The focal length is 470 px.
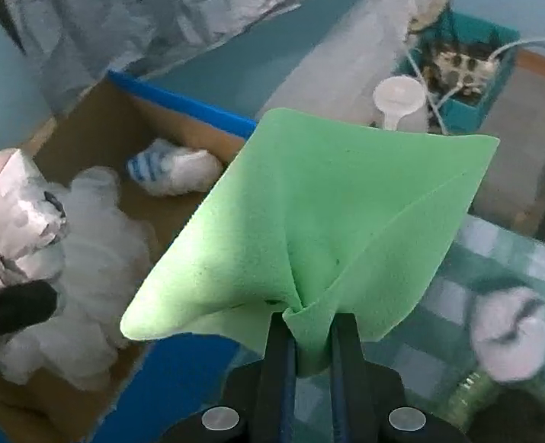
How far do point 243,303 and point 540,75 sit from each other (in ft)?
4.740

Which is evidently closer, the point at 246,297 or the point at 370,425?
the point at 370,425

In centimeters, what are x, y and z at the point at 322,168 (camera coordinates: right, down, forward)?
(1.4, -1.5, 13.4)

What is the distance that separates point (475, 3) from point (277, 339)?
4.545 feet

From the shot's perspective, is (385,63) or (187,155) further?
(385,63)

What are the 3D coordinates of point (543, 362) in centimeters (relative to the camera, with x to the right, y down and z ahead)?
(19.3, 10.4, 28.7)

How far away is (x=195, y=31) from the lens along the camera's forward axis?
1.907ft

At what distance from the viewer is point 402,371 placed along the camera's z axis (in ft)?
1.049

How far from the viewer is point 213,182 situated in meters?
0.433

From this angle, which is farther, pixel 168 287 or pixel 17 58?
pixel 17 58

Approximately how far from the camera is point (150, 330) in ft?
0.410

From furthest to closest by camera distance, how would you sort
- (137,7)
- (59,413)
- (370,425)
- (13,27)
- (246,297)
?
(137,7), (13,27), (59,413), (246,297), (370,425)

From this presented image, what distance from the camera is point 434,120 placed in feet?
3.697

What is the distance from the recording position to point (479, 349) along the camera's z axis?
282mm

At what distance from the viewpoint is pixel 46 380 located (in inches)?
15.74

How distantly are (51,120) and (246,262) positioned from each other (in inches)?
20.27

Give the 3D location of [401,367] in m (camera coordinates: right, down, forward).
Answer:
(0.092, 0.107, 0.321)

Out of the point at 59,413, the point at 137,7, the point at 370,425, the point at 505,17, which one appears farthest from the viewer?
the point at 505,17

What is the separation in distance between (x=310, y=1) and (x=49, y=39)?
54.0 cm

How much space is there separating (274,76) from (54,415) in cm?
69.6

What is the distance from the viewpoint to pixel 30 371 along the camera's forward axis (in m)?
0.330

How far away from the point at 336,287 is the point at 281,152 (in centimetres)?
4.1

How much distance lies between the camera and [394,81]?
3.407 feet
